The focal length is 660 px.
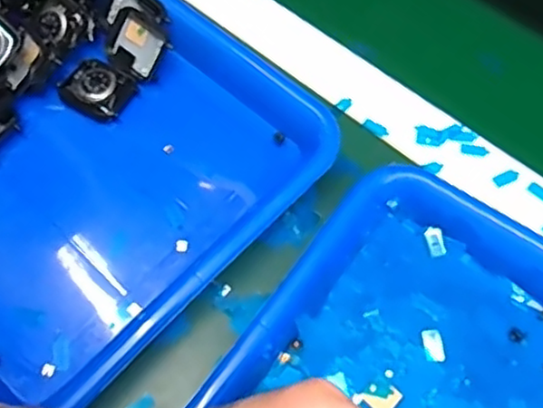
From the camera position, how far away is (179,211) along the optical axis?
38.5 cm

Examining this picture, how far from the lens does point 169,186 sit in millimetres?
396

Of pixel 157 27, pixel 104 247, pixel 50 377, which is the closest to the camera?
pixel 50 377

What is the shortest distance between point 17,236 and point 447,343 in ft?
0.801

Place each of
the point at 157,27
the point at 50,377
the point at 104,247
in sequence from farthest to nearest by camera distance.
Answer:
the point at 157,27
the point at 104,247
the point at 50,377

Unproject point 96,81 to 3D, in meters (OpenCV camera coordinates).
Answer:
(-0.110, -0.077, 0.406)

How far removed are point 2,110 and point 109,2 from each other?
10.1 centimetres

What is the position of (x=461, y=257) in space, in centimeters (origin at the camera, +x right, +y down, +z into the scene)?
(10.3, 2.9, 37.6)

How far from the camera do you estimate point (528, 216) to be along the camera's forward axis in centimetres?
39.3

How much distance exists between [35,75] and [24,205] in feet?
0.276

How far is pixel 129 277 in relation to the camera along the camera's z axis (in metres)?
0.364

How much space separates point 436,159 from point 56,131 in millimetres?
234

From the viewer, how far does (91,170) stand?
39.6 cm

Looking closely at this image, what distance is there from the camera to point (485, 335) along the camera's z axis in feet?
1.165

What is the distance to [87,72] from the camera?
0.410 meters

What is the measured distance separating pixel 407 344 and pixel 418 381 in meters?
0.019

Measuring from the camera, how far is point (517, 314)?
1.190 ft

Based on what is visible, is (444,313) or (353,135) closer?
(444,313)

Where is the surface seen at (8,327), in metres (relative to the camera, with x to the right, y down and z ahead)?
(-0.143, 0.068, 0.349)

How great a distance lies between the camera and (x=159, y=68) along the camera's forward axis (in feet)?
1.355

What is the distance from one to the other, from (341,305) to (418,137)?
0.122 metres

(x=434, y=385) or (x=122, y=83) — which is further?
(x=122, y=83)

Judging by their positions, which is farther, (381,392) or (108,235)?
(108,235)
